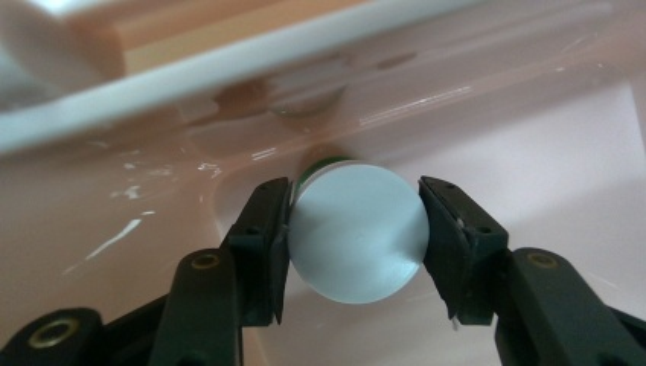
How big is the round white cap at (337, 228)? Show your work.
Physical size ≈ 4.0 cm
Edge pixels: (288, 222), (429, 240)
Size in pixels = √((429 − 288)² + (240 − 222)²) = 142 px
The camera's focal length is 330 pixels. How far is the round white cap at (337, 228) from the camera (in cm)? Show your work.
Distance from the camera = focal length × physical size / size in pixels = 330 × 4.0 / 142 = 9.3 cm
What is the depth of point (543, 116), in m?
0.15
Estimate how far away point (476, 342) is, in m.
0.17
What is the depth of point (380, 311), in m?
0.16
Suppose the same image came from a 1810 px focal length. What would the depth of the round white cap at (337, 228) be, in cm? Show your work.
Distance from the camera = focal length × physical size / size in pixels = 1810 × 4.0 / 142 = 51.0 cm
